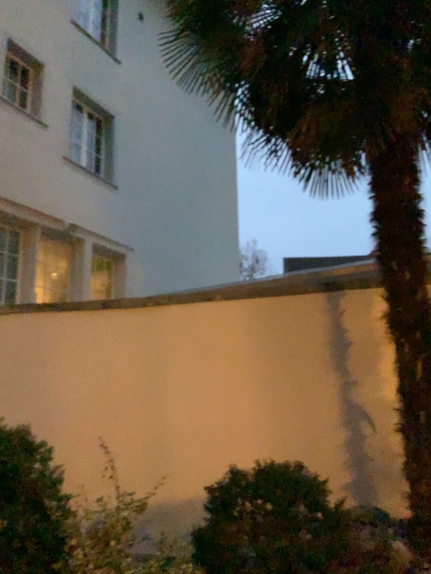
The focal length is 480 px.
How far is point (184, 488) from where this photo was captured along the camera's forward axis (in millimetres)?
3928

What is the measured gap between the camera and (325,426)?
151 inches

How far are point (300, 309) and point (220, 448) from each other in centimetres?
135

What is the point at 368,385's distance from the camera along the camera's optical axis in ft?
12.6

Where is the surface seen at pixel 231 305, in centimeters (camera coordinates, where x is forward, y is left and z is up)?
(430, -15, -22)

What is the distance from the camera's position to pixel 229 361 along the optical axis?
166 inches

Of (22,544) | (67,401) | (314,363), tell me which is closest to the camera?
(22,544)

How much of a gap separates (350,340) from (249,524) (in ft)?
6.51

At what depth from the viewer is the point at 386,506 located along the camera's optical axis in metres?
3.53

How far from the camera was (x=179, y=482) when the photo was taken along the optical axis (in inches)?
155

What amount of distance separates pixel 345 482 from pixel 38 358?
3003 mm

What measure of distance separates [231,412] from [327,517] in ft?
5.80

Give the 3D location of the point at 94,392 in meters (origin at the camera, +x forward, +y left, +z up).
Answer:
(4.45, 1.11, -1.03)

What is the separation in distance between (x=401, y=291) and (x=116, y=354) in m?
2.60

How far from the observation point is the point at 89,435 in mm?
4309

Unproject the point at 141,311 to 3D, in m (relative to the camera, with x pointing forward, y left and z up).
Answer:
(4.52, 0.69, -0.29)

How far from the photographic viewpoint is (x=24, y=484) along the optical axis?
205 centimetres

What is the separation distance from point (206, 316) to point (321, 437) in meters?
1.41

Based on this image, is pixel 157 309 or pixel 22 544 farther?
pixel 157 309

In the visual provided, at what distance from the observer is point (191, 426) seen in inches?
163

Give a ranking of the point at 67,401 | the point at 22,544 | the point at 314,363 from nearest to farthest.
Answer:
the point at 22,544
the point at 314,363
the point at 67,401
